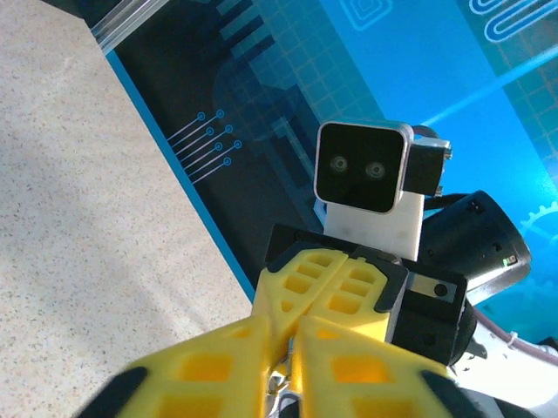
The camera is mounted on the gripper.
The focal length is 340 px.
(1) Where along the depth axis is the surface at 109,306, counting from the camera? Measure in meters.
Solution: 0.403 m.
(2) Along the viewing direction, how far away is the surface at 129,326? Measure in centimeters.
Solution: 41.3 cm.
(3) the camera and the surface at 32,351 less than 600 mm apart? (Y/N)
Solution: Y.
